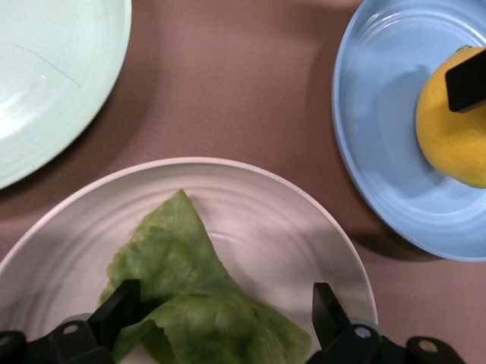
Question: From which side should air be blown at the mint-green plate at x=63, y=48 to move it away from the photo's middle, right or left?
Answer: Right.

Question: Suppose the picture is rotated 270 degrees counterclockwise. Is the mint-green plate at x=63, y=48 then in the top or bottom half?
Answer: Top.

